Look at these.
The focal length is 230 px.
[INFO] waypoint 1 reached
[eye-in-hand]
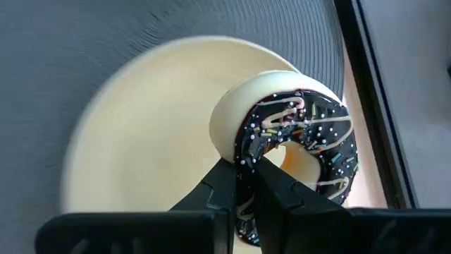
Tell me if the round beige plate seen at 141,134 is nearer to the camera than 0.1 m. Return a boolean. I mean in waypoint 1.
false

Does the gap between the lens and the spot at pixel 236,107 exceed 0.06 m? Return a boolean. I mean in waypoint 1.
true

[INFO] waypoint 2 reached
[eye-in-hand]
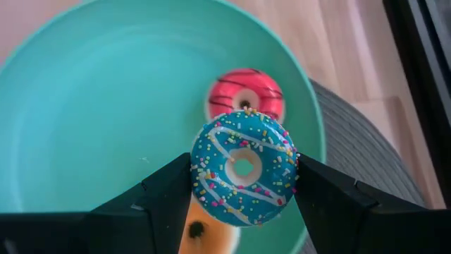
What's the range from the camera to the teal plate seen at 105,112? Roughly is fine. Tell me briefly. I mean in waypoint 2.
Estimated at 0.16 m.

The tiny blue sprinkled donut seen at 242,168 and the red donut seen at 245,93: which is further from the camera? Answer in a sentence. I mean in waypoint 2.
I think the red donut.

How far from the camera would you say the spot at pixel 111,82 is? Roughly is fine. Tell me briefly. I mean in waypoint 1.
Approximately 0.13 m.

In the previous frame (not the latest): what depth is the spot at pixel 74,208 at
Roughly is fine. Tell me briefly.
0.12 m from the camera.

